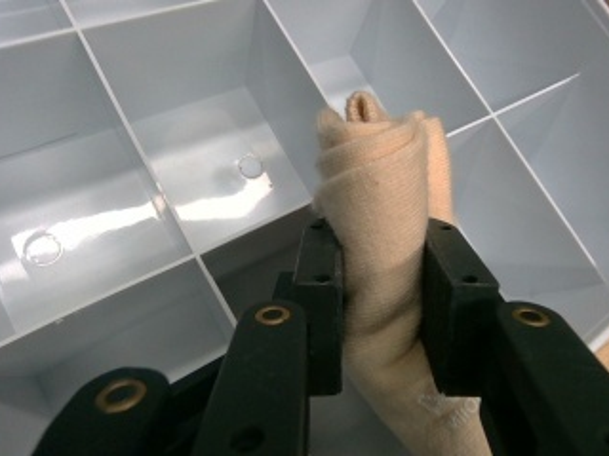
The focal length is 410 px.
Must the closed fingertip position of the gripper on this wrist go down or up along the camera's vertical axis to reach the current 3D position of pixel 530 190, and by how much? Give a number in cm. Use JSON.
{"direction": "up", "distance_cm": 2.2}

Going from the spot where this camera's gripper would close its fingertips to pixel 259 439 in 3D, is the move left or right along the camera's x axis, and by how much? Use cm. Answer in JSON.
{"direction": "left", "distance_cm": 2.4}

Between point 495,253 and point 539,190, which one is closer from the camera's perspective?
point 539,190

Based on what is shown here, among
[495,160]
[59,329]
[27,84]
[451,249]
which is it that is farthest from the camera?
[495,160]

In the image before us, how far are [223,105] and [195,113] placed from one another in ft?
0.044

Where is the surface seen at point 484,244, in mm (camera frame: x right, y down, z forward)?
(86, 8, 190)

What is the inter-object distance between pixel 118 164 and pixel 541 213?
17.0cm

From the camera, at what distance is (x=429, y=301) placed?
0.276ft

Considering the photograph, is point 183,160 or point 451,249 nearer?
point 451,249

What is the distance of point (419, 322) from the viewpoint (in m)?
0.089

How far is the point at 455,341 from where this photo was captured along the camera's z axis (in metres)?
0.073

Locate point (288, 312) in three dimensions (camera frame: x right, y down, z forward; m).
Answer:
(-0.003, 0.014, 0.070)

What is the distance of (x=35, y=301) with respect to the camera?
15.4 cm

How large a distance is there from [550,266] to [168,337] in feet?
0.502

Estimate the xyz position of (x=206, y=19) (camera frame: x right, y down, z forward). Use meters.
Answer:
(-0.034, -0.074, 0.149)

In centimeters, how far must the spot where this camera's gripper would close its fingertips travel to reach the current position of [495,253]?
10.2

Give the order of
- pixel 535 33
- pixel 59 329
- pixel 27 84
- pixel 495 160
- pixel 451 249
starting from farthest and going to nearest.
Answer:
pixel 535 33 → pixel 495 160 → pixel 27 84 → pixel 59 329 → pixel 451 249

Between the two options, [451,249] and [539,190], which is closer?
[451,249]

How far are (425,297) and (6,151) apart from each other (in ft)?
0.529

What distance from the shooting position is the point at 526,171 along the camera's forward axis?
153 millimetres

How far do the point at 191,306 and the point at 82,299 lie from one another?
3.8 cm

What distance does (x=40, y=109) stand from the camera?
0.151m

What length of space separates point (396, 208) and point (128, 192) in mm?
127

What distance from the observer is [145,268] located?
16.4cm

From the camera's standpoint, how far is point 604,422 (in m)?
0.045

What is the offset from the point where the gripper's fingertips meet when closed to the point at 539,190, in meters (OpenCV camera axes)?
(0.071, -0.022, 0.038)

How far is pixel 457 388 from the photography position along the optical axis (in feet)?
0.250
